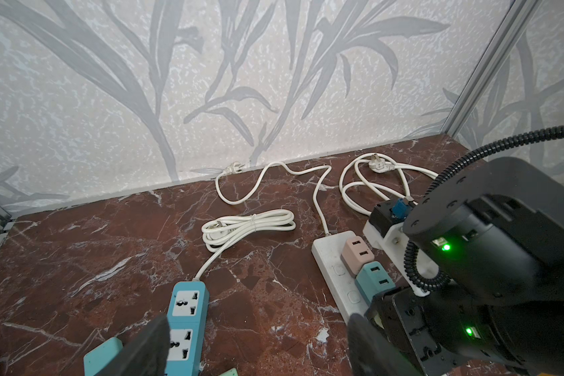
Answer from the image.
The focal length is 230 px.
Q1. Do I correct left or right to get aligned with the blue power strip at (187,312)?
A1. Left.

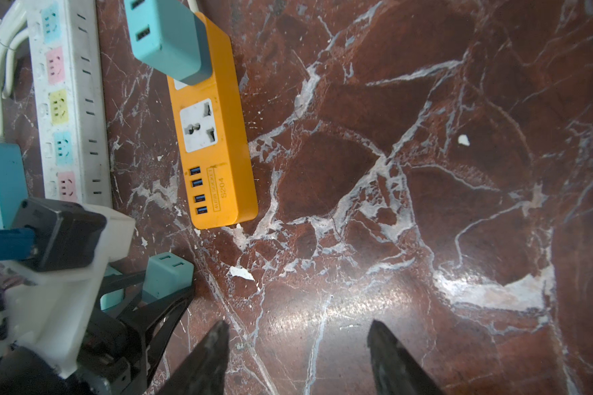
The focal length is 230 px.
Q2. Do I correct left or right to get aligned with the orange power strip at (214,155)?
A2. Left.

